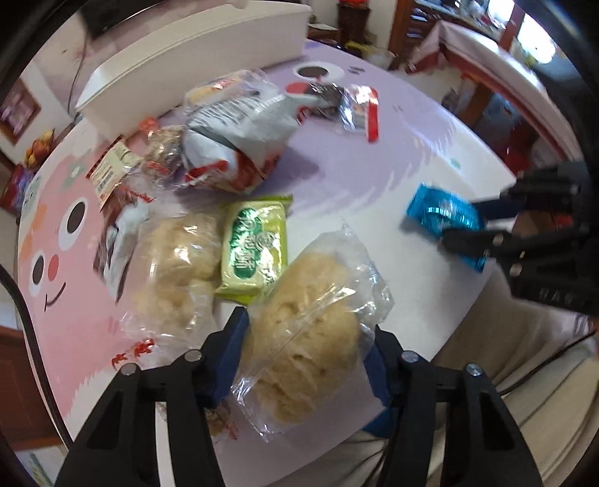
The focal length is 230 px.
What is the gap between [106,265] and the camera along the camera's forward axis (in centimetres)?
14.3

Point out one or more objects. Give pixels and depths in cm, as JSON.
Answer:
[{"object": "green snack packet", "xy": [257, 249], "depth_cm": 13.9}]

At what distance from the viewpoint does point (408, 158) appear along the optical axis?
0.18 m

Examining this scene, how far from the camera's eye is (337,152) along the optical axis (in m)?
0.18

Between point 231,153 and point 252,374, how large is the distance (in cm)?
12.2

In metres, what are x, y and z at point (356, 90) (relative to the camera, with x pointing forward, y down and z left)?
(0.216, -0.194, -0.070)

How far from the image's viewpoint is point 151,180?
172 mm

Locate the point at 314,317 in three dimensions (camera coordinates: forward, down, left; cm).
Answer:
(9.5, 2.7, -0.7)

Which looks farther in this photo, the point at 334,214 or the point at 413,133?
the point at 413,133

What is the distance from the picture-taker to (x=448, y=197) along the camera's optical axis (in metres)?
0.13

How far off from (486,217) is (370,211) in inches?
3.71

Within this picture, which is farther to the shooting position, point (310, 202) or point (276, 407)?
point (310, 202)

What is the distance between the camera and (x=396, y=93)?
218 mm

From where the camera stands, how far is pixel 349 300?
0.10 m

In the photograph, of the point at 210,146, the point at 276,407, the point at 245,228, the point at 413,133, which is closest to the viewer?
the point at 276,407

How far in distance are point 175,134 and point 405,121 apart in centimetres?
22.8

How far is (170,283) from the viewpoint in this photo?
122 mm

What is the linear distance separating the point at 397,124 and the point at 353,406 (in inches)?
10.01
